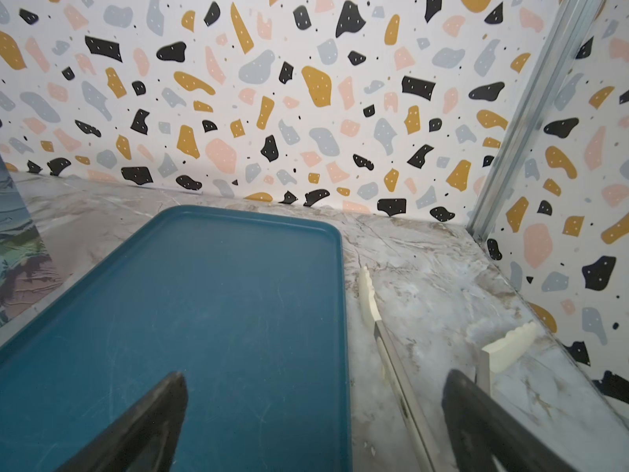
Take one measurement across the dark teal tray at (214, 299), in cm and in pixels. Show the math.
Physical span ~ 27.6 cm
Opposite edges: (12, 339), (346, 338)
Span in pixels = sqrt((346 - 12)**2 + (339 - 338)**2) = 334 px
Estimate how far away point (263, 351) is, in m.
0.230
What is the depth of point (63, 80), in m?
0.441
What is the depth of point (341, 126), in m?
0.454
